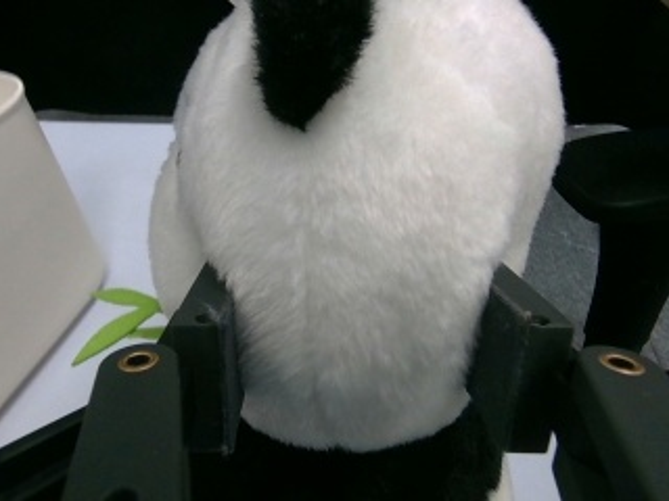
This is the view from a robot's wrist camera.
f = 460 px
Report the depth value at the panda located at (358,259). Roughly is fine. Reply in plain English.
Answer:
The camera is separated from the panda located at (358,259) by 8 cm.
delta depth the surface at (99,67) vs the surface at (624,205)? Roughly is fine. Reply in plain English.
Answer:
Seen from the camera, the surface at (99,67) lies further off than the surface at (624,205) by about 16 cm.
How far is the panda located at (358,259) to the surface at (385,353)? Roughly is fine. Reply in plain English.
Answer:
The distance of the panda located at (358,259) from the surface at (385,353) is about 2 cm.
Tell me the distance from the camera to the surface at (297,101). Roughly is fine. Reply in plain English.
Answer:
The estimated depth of the surface at (297,101) from the camera is 7 cm.
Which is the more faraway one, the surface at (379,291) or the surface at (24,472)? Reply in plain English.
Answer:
Between the surface at (24,472) and the surface at (379,291), the one that lies farther from the camera is the surface at (379,291).
